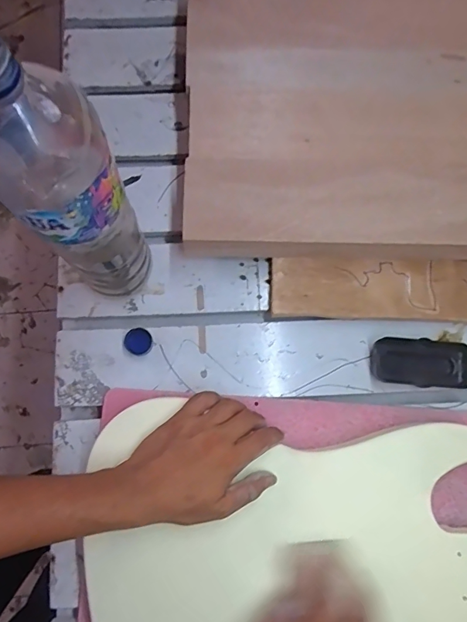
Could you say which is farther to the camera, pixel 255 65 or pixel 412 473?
pixel 255 65

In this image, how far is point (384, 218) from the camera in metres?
0.48

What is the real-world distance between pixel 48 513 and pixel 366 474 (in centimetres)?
29.7

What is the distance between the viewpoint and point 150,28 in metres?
0.60

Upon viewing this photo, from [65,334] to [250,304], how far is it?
0.22m

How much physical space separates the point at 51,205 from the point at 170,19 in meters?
0.46

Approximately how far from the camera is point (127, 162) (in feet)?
1.81

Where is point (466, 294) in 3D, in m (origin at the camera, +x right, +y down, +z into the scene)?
(0.271, -0.019, 0.512)

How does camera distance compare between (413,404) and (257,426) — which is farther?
(413,404)

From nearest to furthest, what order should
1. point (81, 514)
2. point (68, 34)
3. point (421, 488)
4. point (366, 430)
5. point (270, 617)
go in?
point (81, 514) < point (270, 617) < point (421, 488) < point (366, 430) < point (68, 34)

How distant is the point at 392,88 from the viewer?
1.686 feet

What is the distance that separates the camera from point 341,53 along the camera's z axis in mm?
525

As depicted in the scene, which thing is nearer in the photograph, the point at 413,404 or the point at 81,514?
the point at 81,514

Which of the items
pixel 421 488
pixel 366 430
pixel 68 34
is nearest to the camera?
pixel 421 488

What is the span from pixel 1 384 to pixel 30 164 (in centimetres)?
118.1

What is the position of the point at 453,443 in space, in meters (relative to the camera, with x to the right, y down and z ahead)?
(0.225, 0.136, 0.441)

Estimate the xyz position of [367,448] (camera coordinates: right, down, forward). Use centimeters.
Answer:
(13.6, 14.0, 43.7)

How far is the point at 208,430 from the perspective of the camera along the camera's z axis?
40.5cm

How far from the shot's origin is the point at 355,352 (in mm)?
509

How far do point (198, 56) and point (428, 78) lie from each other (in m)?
0.26

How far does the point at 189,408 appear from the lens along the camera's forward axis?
0.42m

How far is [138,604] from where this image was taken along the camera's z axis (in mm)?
412

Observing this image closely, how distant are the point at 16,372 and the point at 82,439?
0.92m
